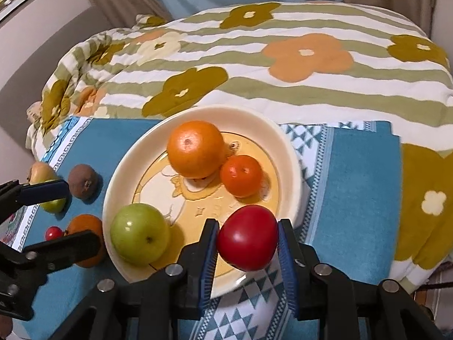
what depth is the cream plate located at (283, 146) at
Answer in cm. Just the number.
19.7
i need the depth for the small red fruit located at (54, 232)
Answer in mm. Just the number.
226
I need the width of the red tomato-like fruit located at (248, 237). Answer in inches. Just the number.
1.1
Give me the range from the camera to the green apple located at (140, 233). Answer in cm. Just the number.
15.9
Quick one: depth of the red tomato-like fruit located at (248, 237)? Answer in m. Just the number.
0.104
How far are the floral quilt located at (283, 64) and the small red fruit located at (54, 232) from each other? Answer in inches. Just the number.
26.6
